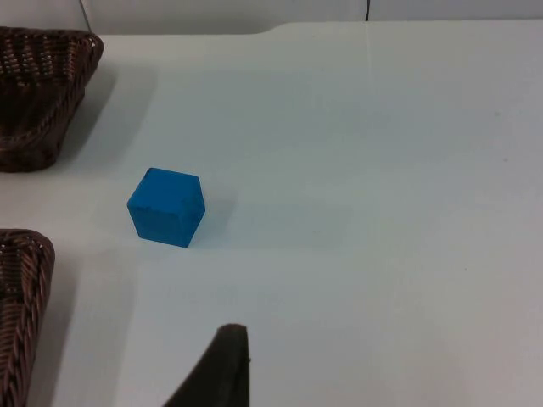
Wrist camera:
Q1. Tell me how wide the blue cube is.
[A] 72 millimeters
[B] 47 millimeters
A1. A

